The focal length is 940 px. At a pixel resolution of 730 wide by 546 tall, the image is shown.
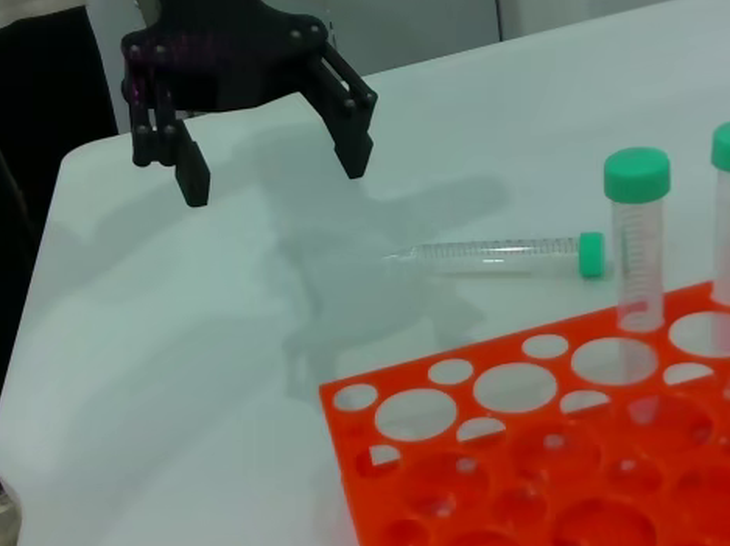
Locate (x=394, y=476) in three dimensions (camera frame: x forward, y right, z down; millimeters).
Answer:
(321, 10, 70)

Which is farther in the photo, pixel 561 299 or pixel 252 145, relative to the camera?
pixel 252 145

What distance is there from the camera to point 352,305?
20.27 inches

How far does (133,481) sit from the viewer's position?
420 millimetres

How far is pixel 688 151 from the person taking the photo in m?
0.609

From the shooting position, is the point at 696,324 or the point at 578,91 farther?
the point at 578,91

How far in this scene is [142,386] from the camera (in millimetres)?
480

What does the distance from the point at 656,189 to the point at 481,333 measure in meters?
0.172

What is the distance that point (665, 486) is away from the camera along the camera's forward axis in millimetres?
302

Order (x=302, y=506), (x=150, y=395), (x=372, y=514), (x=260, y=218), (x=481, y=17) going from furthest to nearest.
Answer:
1. (x=481, y=17)
2. (x=260, y=218)
3. (x=150, y=395)
4. (x=302, y=506)
5. (x=372, y=514)

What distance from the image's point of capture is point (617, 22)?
2.718ft

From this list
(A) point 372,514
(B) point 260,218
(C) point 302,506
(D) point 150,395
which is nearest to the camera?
(A) point 372,514

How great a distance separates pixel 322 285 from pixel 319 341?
54mm

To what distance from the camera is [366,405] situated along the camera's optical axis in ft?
1.214

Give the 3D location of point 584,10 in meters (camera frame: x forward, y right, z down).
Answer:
(1.331, 0.303, -0.363)

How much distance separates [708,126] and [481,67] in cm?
21.5

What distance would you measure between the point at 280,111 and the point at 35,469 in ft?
1.355

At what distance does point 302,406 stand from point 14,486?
0.137 m

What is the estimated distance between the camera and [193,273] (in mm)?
571

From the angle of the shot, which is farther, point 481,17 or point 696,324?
point 481,17

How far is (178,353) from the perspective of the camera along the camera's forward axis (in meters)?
0.500

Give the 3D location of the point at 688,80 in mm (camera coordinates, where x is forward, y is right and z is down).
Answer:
(702, 235, -140)

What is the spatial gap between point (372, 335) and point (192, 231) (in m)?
0.185
